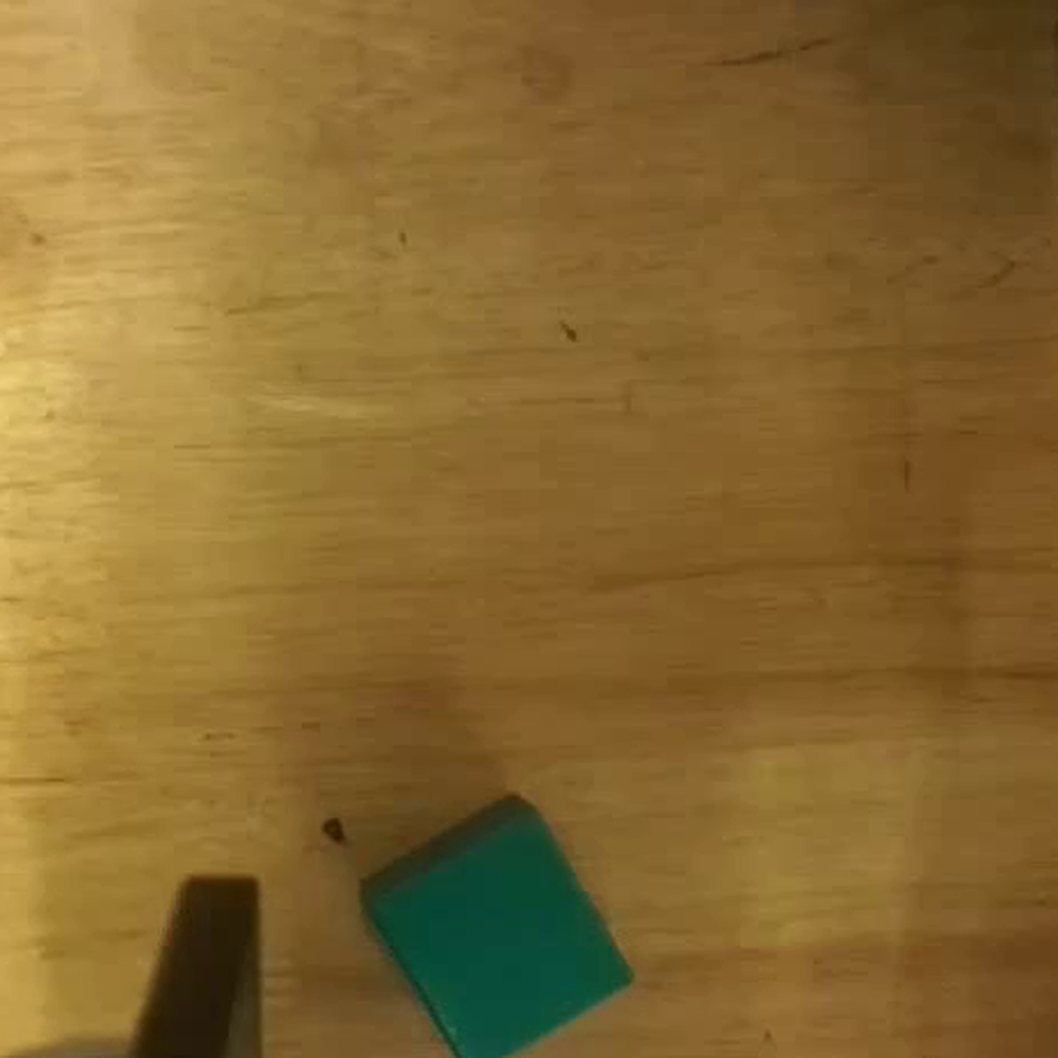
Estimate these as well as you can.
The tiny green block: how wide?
about 31 millimeters
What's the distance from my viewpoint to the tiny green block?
about 271 millimeters
